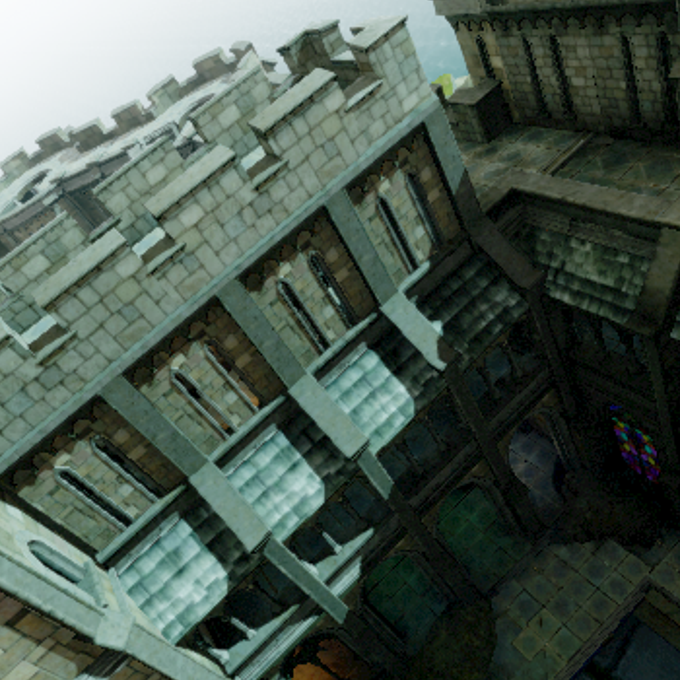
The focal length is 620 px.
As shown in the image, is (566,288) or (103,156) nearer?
(566,288)

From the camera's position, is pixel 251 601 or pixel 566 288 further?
pixel 251 601

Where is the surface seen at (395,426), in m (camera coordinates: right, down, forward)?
(1.42, 2.26, 16.31)

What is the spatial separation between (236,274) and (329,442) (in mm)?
5151

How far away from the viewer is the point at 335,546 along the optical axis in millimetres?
17225

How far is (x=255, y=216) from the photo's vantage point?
13302 mm

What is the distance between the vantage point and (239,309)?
13898 mm

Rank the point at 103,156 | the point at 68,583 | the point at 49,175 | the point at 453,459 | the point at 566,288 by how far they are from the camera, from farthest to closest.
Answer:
1. the point at 49,175
2. the point at 103,156
3. the point at 453,459
4. the point at 566,288
5. the point at 68,583

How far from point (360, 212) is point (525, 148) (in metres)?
7.44

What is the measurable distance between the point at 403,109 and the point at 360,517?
10.7 meters

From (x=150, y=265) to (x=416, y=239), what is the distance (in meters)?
7.00

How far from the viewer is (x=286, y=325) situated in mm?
15037

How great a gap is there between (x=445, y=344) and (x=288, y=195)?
224 inches

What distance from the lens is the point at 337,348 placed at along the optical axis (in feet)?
52.2

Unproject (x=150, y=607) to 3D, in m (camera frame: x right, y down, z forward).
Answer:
(-4.59, 6.44, 14.88)

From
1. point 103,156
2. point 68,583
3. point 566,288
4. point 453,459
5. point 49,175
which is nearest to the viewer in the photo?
point 68,583

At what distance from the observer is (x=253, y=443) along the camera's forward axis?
15755 millimetres

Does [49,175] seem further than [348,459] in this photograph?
Yes

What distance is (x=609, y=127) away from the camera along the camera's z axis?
58.3 ft

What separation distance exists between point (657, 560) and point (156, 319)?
17.1 meters

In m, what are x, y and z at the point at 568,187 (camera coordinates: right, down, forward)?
(5.86, -3.93, 16.20)

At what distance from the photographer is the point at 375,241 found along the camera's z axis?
15.5 metres

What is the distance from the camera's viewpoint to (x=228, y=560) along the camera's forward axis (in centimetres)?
1527
